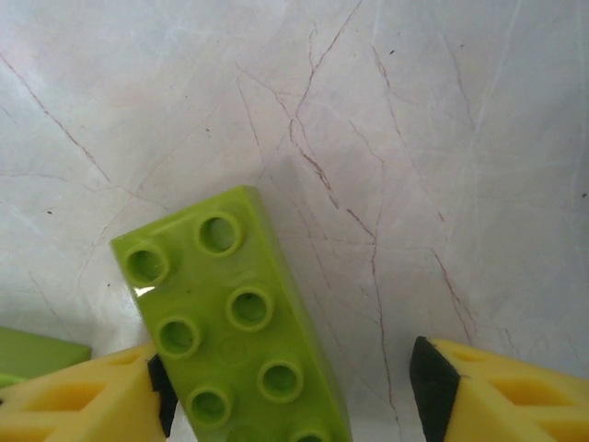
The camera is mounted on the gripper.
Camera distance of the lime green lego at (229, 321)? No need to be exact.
0.07 metres
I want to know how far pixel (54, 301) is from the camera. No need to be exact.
0.10 metres
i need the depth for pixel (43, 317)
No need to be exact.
0.10 metres
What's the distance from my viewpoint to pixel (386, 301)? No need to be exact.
0.09 metres
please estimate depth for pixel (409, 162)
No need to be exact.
0.09 metres
